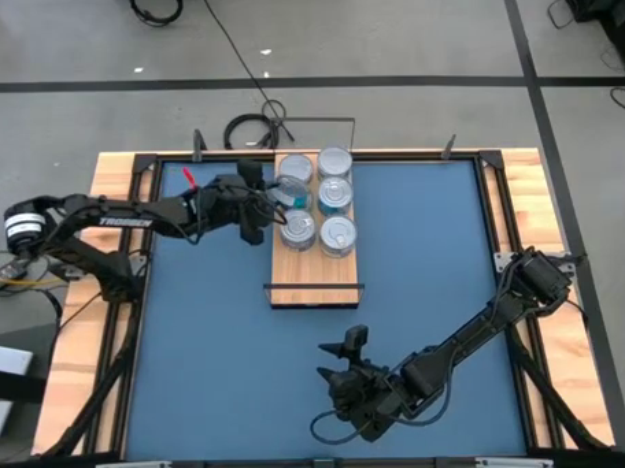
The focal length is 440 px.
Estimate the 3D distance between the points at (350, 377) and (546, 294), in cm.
35.4
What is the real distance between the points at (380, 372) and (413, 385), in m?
0.083
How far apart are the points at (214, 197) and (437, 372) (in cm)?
49.2
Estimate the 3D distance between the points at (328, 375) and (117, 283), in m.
0.477
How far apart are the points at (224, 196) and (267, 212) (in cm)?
11.3
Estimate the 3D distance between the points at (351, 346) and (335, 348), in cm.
5.4
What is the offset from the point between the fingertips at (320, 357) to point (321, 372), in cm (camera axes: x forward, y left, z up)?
-1.0, -0.3, -2.8
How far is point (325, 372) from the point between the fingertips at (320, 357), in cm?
3.1
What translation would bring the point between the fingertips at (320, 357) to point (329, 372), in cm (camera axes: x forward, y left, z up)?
-0.7, -1.9, -2.9
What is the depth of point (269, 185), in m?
0.962
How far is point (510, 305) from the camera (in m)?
0.648
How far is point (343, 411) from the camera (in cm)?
77.3
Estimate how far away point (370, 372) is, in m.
0.799
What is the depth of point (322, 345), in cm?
87.9
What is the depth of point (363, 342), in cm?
82.7
